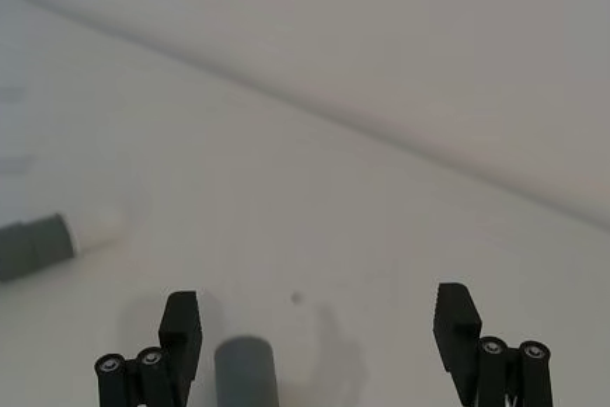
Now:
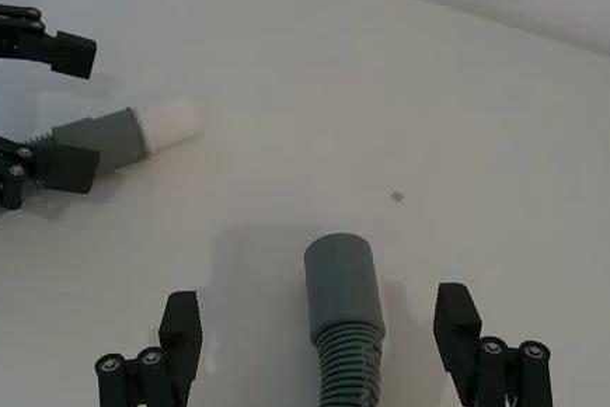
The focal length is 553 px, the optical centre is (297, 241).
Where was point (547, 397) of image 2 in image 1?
on the gripper
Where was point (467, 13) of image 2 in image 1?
[361, 133]
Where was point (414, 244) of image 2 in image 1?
[309, 341]
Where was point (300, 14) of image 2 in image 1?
[217, 127]
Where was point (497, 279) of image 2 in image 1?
[378, 373]
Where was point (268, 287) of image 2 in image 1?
hidden
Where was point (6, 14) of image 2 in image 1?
moved
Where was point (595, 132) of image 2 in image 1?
[460, 243]
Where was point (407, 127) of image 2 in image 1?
[306, 234]
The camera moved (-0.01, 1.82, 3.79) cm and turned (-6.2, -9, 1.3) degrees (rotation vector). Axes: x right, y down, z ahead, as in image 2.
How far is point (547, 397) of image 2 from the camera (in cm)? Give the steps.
Match in image 1: it moves with the camera, so can't triangulate
Depth by eye ≈ 13.8 cm
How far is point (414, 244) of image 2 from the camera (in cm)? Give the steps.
Match in image 1: (309, 341)
Lens distortion: small
Corrected for the turn = (309, 341) rotated by (6.2, 9, -1.3) degrees = (398, 280)
Shift in y = 280 - 244 = 36 px
Pixels from centre = 280 - 241 = 39 px
Depth = (focal length · move down - pixels from centre · move ahead) / shift = (553 · 1.82 - 39 · 3.79) / 36 = (1006.46 - 147.81) / 36 = 858.65 / 36 = 23.9 cm
